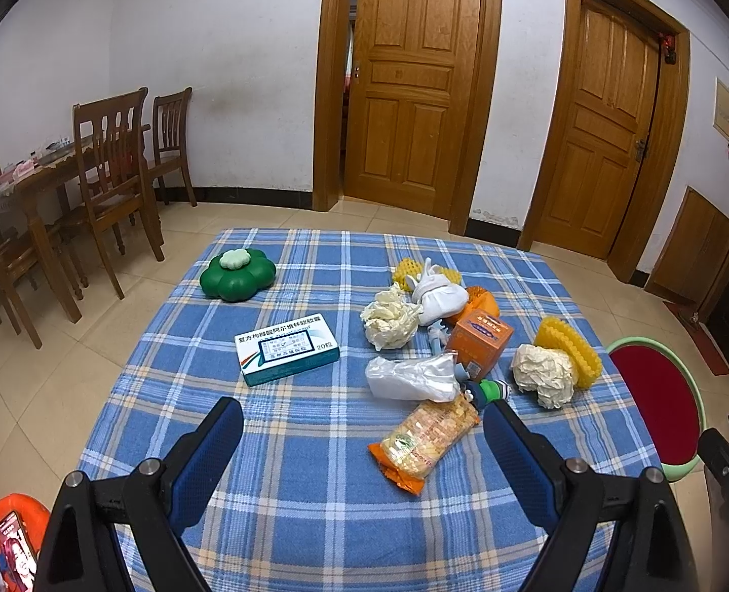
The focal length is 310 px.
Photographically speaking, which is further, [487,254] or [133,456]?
[487,254]

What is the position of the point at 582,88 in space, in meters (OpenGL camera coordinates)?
(1.339, 1.319, -1.246)

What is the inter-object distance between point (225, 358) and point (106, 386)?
978mm

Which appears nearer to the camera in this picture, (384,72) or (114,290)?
(114,290)

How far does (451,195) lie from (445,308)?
5.889ft

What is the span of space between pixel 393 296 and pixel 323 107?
5.558ft

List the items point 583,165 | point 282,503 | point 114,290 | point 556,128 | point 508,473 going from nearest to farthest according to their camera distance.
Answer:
1. point 508,473
2. point 282,503
3. point 114,290
4. point 556,128
5. point 583,165

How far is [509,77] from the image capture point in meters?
1.222

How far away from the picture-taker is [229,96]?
1.592 meters

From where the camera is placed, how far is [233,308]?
13.08 inches

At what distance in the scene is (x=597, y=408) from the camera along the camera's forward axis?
9.45 inches

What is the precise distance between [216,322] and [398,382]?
8.20 inches

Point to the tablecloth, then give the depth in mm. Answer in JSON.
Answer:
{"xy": [318, 485], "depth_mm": 188}

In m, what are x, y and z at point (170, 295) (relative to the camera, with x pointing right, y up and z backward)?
(-0.248, 0.004, -0.345)

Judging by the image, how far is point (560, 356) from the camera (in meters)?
0.237

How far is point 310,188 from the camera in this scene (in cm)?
191.0

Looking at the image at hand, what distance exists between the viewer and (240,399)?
24.0 cm

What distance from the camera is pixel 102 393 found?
0.769 m
